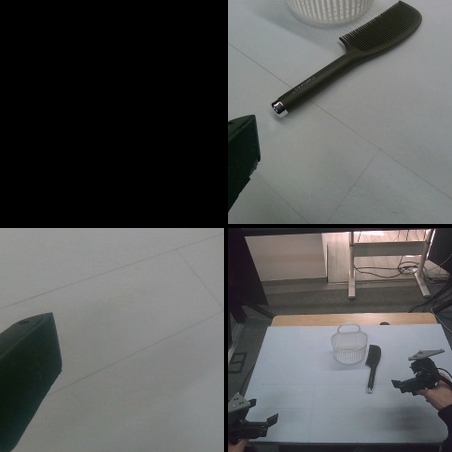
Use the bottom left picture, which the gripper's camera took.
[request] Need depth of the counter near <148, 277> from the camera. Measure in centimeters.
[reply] 24.8 cm.
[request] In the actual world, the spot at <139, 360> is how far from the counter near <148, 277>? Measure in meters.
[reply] 0.092 m.
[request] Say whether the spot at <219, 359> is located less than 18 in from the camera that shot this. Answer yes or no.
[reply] Yes.
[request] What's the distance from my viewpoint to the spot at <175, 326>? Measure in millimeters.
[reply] 219 mm.
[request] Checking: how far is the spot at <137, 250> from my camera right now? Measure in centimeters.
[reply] 26.6 cm.
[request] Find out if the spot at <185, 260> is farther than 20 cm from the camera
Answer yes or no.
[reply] Yes.
